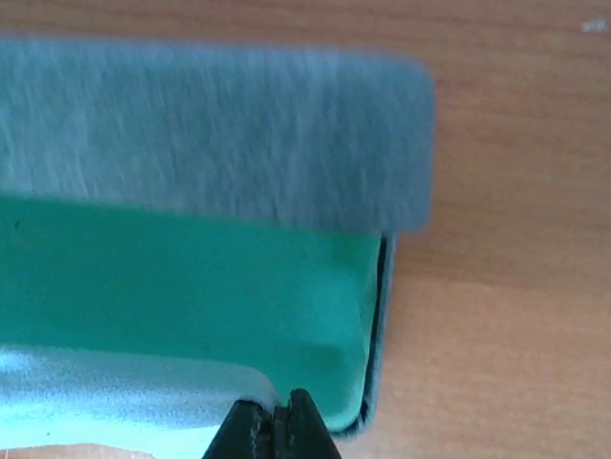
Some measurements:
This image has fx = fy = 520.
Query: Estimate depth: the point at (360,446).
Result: Roughly 137 millimeters.
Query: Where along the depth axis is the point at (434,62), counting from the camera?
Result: Roughly 125 millimeters.
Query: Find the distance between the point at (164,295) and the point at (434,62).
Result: Roughly 91 millimeters.
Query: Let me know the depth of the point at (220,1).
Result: Roughly 130 millimeters.
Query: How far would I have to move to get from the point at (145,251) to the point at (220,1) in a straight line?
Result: Roughly 68 millimeters.
